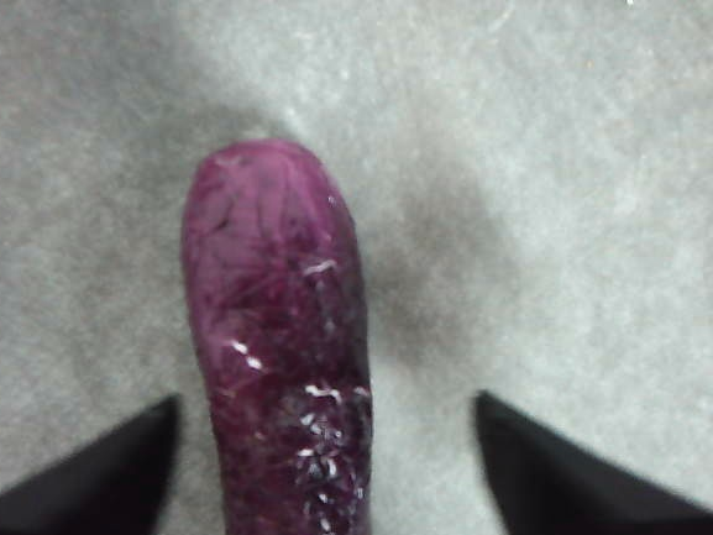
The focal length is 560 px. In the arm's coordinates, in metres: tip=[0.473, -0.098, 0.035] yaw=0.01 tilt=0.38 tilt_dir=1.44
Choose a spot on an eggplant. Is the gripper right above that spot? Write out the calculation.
Eggplant: pixel (282, 409)
Where the gripper would land: (326, 410)
Error right in the picture ≈ -0.010 m
Error up in the picture ≈ 0.005 m
Picture right, in the arm's axes = (cos(yaw), sin(yaw)) = (cos(0.01), sin(0.01)) = (1.000, 0.010)
Picture up, in the arm's axes = (-sin(yaw), cos(yaw)) = (-0.010, 1.000)
Move = error right · picture right + error up · picture up = -0.010 · (1.000, 0.010) + 0.005 · (-0.010, 1.000) = (-0.010, 0.005) m
Target = tip + move = (0.473, -0.098) + (-0.010, 0.005) = (0.463, -0.093) m
Length of the move = √((-0.010)² + 0.005²) = 0.011 m
Lined up (within 0.02 m)? 0.011 < 0.02, so yes
